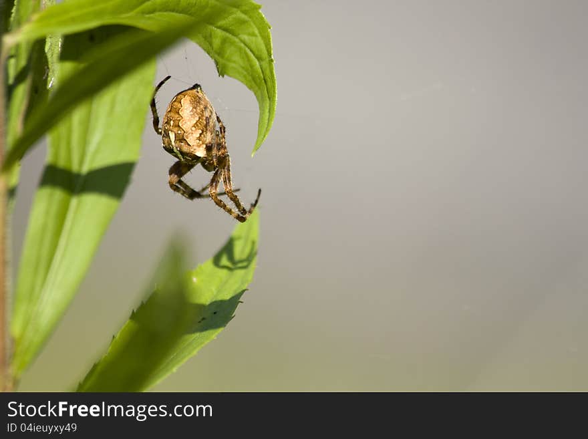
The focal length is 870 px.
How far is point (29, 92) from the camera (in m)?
0.130
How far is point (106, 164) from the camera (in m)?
0.134
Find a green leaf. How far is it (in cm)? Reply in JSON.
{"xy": [77, 193], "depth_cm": 13.3}
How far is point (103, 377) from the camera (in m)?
0.124
